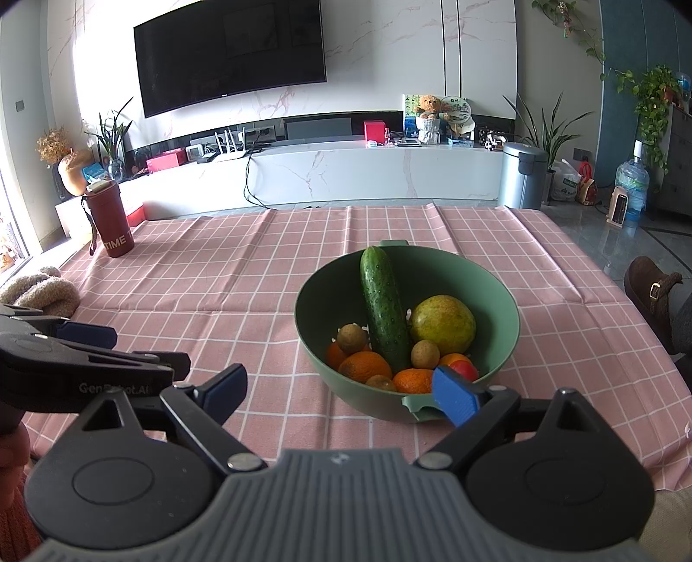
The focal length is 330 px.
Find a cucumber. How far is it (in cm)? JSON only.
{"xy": [383, 307], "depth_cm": 29.8}
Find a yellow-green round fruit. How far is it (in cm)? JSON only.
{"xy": [442, 324], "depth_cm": 28.1}
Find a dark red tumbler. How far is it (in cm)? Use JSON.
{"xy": [110, 221], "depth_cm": 53.5}
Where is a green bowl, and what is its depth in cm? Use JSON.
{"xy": [498, 303], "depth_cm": 28.2}
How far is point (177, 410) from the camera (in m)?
0.072
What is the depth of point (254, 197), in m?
1.792
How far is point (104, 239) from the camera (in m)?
0.547
